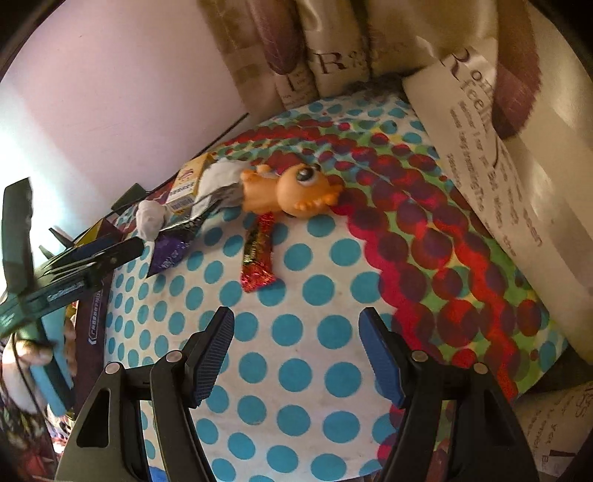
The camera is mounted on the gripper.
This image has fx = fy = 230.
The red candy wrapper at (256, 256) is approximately 2.4 centimeters in width.
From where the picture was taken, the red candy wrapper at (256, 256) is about 17.8 centimeters away.
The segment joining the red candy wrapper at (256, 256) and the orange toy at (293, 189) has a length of 5.9 centimeters.
